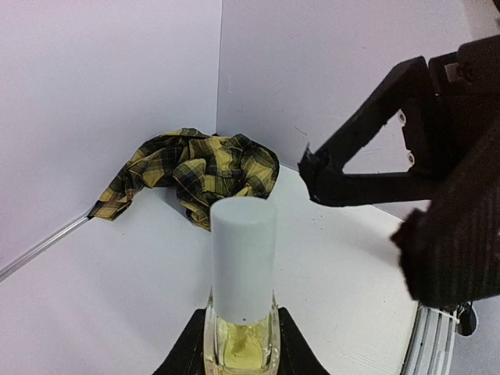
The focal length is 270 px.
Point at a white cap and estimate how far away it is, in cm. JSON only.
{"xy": [242, 220], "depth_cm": 5.9}
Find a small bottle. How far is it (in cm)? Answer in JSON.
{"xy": [242, 320], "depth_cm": 6.9}
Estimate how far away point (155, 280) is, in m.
0.448
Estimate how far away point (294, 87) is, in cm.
68.0
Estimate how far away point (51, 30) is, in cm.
34.7
